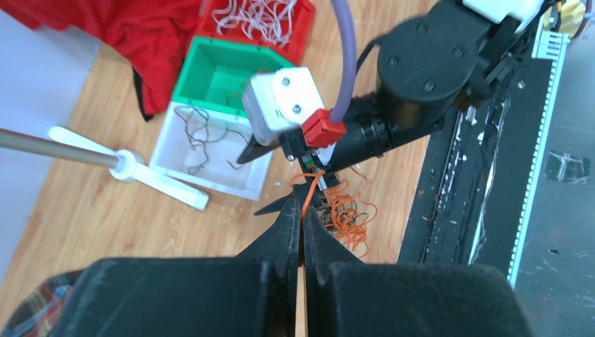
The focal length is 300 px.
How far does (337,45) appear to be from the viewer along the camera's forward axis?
1.823 feet

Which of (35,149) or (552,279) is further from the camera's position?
(552,279)

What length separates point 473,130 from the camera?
0.49 metres

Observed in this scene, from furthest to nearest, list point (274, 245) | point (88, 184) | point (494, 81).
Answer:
1. point (88, 184)
2. point (494, 81)
3. point (274, 245)

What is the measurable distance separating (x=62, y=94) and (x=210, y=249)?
44.4 cm

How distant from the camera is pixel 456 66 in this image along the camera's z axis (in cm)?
17.9

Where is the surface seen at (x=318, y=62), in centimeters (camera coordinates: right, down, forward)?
(2.9, -20.1, 55.7)

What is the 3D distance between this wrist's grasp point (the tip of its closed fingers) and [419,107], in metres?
0.10

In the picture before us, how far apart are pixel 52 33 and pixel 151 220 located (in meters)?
0.40

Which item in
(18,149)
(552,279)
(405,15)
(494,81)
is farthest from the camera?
(405,15)

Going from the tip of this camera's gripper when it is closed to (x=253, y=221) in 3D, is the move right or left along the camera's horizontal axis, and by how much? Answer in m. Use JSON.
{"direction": "left", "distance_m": 0.085}

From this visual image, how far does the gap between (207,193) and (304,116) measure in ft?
1.34

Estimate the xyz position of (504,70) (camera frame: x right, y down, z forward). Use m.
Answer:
(0.171, -0.085, 0.253)

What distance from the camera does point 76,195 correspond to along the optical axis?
0.60m

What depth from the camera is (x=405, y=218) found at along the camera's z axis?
0.49m

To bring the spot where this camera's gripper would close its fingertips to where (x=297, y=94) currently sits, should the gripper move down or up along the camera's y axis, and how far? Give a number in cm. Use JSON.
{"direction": "up", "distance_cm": 6.7}

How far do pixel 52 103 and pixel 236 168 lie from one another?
40.2cm

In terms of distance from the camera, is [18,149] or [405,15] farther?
[405,15]

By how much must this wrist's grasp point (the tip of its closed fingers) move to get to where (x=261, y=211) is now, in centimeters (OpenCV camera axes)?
(-4.3, 2.4, 16.9)

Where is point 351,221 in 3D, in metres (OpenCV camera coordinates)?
(0.079, 0.081, 0.496)

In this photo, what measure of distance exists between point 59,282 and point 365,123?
62.1cm

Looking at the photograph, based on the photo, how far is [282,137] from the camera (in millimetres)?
189

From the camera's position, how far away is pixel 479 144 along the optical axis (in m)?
0.48

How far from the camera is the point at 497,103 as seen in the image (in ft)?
1.61

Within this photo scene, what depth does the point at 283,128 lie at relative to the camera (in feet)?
0.61

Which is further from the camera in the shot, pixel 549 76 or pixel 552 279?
pixel 549 76

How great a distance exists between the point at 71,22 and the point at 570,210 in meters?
0.87
